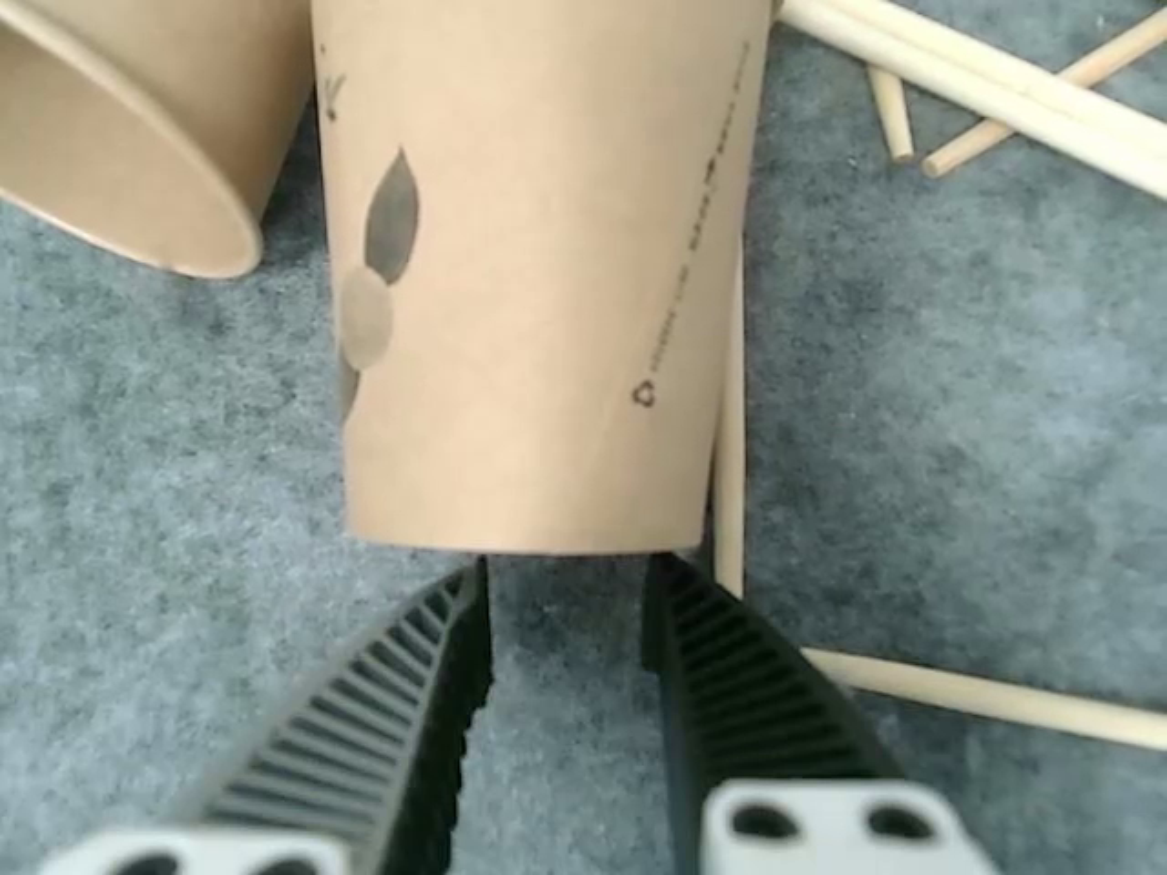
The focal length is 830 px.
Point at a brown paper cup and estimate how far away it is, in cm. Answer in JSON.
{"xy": [537, 159], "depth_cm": 8.5}
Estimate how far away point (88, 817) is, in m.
0.138
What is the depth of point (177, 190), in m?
0.145
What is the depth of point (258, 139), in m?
0.113
